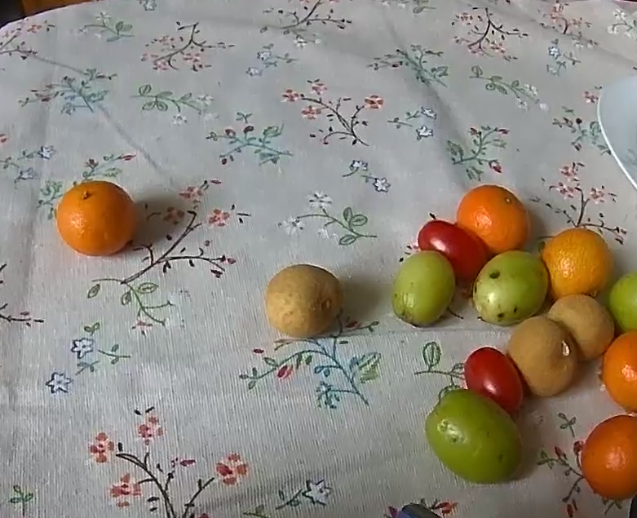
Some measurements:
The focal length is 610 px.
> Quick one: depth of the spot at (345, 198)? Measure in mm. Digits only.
283
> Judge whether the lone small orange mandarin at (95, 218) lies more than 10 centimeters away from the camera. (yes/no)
yes
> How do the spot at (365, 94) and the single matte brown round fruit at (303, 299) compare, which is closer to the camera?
single matte brown round fruit at (303, 299)
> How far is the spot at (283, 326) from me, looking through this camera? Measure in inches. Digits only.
8.6
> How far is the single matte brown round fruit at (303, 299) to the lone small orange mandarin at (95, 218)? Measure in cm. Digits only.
9.1
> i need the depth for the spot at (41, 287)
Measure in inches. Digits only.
9.3
